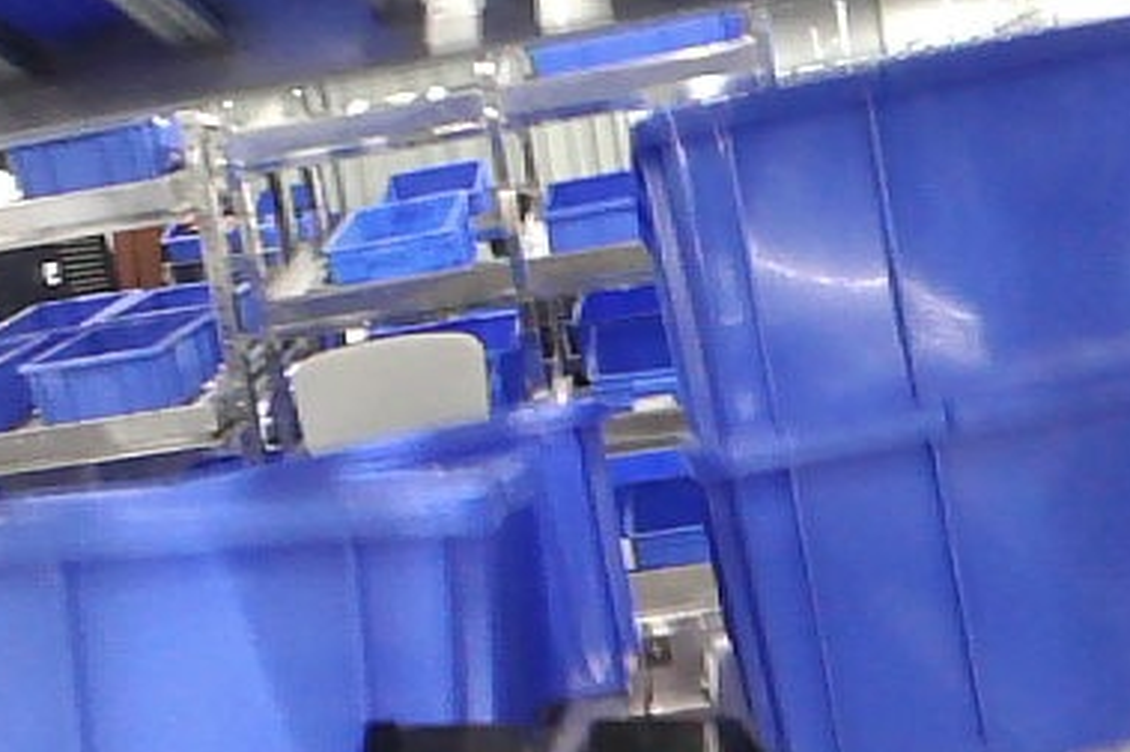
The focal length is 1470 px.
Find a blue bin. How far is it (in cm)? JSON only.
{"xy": [1065, 410], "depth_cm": 66.1}
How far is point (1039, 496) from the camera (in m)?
0.667
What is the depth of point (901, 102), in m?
0.655
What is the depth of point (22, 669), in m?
0.530
